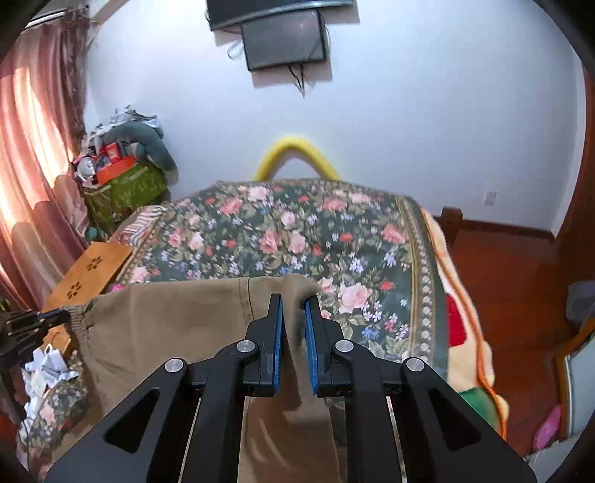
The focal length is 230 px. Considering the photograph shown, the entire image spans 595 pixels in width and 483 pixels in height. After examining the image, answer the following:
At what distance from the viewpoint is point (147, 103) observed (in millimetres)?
1134

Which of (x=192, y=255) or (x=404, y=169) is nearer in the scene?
(x=192, y=255)

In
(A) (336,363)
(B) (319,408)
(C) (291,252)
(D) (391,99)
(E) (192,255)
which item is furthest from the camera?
(D) (391,99)

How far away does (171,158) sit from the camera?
1.365m

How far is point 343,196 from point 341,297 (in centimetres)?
27.1

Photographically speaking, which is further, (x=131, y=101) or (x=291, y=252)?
(x=131, y=101)

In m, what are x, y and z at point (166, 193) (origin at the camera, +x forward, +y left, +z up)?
(1.577, 0.973, 0.417)

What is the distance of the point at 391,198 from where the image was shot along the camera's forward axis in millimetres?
537

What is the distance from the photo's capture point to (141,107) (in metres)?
1.159

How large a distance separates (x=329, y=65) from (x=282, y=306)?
1.208 metres

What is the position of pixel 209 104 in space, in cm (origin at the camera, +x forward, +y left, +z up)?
(111.2, 48.2, 84.3)

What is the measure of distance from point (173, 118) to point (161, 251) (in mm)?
1172

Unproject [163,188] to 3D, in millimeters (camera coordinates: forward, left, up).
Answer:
(1511, 961, 437)

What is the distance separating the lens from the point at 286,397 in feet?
0.336

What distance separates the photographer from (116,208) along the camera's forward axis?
3.901ft

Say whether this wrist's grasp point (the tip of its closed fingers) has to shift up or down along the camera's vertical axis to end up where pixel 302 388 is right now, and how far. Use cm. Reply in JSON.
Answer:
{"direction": "down", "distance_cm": 3.7}

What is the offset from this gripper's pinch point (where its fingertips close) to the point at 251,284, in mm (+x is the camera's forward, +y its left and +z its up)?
(14, 26, 12)

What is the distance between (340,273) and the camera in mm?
391

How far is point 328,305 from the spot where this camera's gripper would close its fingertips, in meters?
0.247

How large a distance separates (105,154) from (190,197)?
1.193 m

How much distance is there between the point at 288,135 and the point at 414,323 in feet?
3.814

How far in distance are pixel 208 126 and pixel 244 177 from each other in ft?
1.354

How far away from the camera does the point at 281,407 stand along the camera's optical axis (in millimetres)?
100

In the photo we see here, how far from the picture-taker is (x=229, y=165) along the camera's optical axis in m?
1.371

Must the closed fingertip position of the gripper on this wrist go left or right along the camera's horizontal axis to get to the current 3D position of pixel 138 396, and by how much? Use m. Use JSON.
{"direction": "left", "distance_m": 0.046}

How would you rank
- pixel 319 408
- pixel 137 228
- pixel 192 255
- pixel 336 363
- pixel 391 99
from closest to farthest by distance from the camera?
pixel 336 363 → pixel 319 408 → pixel 192 255 → pixel 137 228 → pixel 391 99

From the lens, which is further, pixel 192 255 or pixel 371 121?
pixel 371 121
